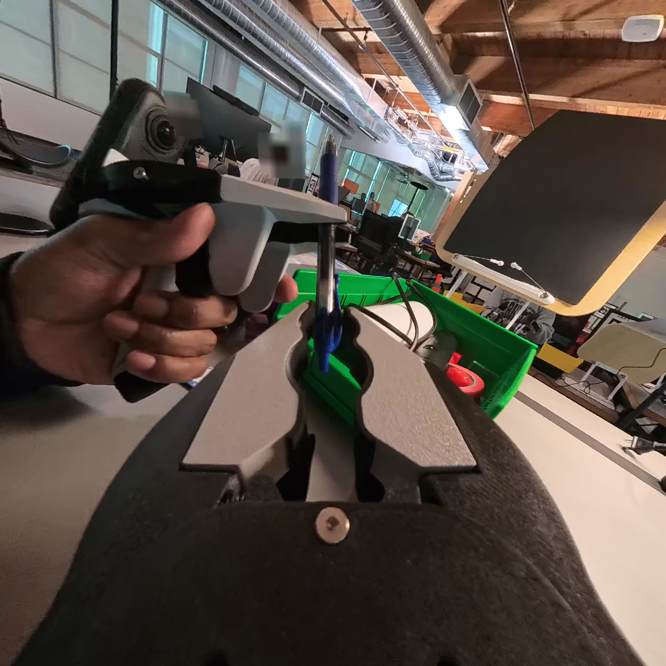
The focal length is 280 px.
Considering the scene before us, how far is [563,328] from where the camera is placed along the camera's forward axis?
290.4cm

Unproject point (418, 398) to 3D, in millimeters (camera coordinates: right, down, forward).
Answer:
(25, 19, 83)

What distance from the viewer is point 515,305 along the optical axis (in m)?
2.059

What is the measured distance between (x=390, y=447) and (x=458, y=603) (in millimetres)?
30

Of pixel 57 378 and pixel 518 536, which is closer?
pixel 518 536

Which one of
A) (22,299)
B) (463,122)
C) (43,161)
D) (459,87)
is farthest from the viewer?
(463,122)

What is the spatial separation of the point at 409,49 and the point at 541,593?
4.117 m

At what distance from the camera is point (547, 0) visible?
2.492 meters

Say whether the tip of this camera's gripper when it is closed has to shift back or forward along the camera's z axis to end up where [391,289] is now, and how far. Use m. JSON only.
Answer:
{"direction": "forward", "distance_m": 0.286}

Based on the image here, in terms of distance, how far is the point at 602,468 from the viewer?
373 millimetres

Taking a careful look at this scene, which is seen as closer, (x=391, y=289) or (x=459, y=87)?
(x=391, y=289)

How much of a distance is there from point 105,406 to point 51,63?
6421 millimetres

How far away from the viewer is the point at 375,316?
12.25 inches

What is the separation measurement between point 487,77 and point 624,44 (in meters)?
1.418

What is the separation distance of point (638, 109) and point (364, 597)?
573.3cm

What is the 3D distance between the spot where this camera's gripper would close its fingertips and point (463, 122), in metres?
5.107

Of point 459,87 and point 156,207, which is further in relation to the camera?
point 459,87

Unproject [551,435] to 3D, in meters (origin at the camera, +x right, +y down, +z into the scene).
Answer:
(0.312, 0.146, 0.399)

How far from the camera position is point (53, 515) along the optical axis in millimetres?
134

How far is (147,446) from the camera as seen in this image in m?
0.067

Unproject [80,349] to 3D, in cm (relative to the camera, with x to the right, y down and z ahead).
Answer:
(-14.5, 0.9, 16.1)

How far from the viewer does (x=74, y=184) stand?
0.557 ft

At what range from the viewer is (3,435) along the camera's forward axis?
0.155 meters

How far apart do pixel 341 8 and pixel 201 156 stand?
2698 mm

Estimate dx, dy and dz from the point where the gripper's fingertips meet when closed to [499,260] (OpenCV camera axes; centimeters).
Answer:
(35.1, -13.8, 43.3)

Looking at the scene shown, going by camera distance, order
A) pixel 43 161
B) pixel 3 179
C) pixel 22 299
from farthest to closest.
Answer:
pixel 3 179, pixel 43 161, pixel 22 299

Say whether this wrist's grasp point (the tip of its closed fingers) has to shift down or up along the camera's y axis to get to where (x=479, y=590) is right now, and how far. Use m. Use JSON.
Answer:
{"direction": "down", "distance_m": 0.055}
